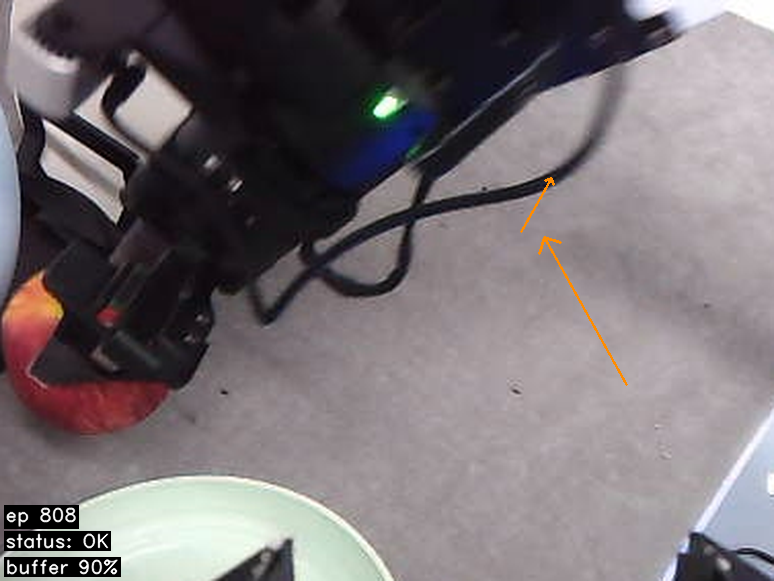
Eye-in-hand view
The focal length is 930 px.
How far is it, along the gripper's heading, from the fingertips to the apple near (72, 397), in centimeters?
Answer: 29.4 centimeters.
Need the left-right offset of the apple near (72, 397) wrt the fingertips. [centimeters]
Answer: 19.5 centimeters to the left.
